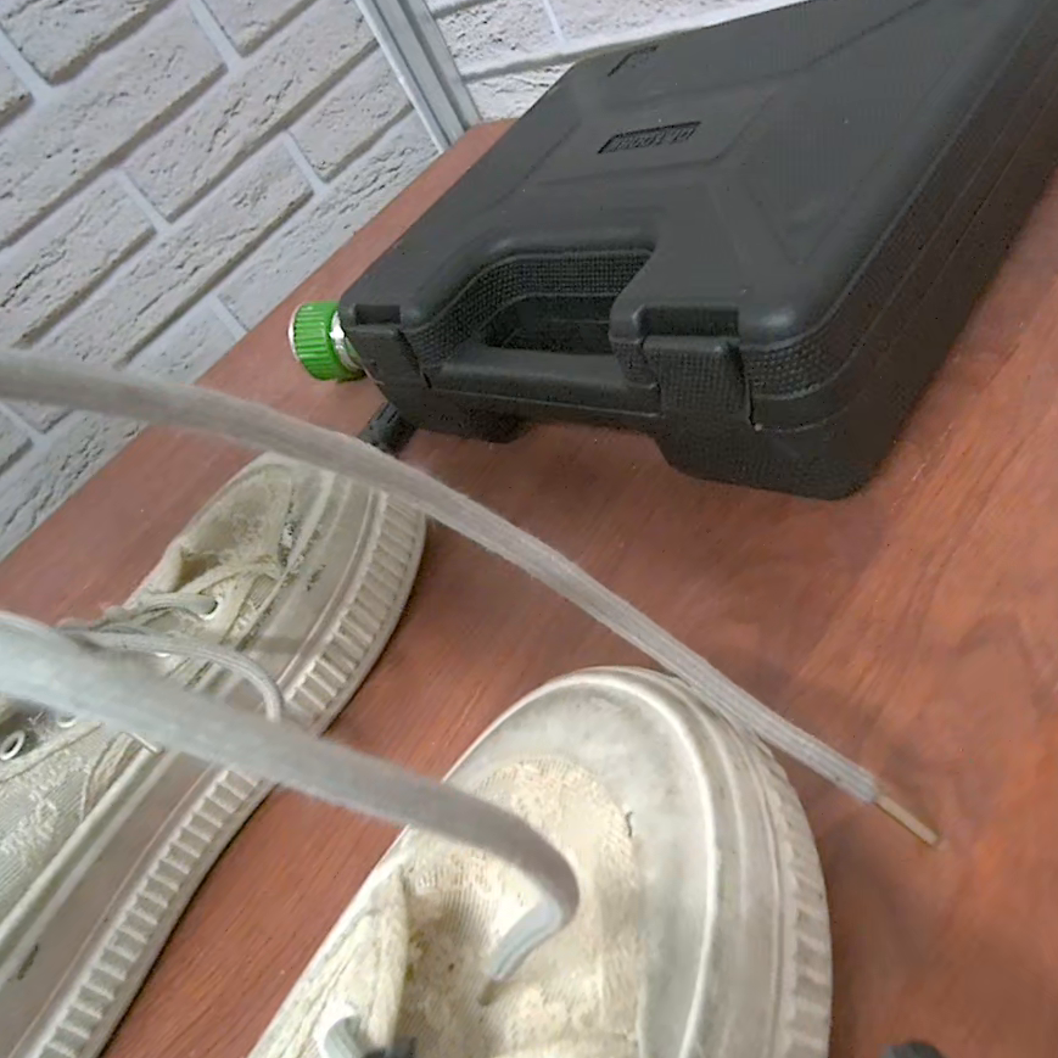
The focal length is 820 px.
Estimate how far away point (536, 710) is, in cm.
17.1
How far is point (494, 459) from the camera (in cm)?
32.1
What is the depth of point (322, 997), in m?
0.15
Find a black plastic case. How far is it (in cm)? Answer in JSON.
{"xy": [704, 266], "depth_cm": 22.2}
